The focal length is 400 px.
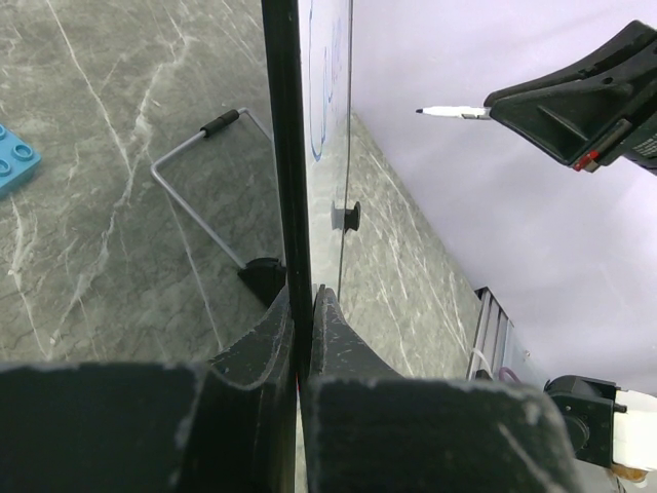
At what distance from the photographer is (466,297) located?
2.068ft

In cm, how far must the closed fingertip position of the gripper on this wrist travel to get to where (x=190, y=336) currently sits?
15.5

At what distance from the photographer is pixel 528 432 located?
32mm

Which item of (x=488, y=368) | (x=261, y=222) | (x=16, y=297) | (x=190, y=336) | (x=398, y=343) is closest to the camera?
(x=16, y=297)

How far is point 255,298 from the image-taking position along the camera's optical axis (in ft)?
1.06

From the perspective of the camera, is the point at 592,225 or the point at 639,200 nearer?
the point at 639,200

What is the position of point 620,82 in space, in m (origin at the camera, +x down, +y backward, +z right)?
(-0.119, -0.283, 0.209)

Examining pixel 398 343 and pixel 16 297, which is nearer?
pixel 16 297

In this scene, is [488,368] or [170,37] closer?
[170,37]

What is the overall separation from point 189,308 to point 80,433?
261 mm

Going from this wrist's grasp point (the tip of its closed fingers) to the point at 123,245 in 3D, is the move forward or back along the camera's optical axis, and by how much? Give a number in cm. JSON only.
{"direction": "forward", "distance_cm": 11.4}

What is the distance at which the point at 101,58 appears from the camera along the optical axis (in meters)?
0.31

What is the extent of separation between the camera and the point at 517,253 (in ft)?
2.12

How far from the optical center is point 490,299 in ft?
2.27

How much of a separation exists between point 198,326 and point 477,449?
0.886ft

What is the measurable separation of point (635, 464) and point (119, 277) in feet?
1.49

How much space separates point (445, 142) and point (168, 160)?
0.44 m

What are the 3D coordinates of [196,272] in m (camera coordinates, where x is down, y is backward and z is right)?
(0.017, -0.295, -0.096)

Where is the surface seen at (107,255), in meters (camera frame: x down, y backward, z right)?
(0.004, -0.253, -0.139)

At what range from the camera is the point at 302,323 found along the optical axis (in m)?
0.11

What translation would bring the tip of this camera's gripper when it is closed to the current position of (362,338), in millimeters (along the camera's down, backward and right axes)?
(72, -254, 42)

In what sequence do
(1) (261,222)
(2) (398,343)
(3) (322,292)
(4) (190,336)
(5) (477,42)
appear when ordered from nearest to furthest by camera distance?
(3) (322,292) → (4) (190,336) → (1) (261,222) → (2) (398,343) → (5) (477,42)

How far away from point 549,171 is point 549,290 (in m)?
0.20

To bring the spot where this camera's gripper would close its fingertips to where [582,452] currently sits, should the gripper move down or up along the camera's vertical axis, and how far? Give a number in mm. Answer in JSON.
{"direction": "down", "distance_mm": 176}

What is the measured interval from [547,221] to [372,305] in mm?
348

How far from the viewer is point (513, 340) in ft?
2.24

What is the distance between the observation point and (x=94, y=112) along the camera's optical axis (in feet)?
0.94
